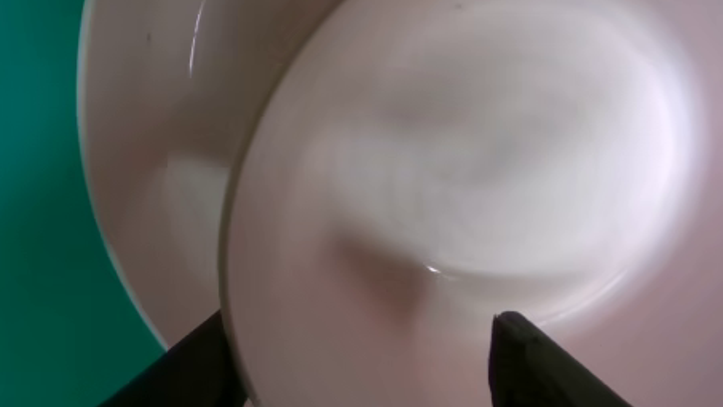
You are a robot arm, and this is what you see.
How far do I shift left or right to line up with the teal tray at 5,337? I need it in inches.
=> left 3.8 inches
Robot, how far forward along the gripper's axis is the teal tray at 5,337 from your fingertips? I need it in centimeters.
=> 2.8 centimeters
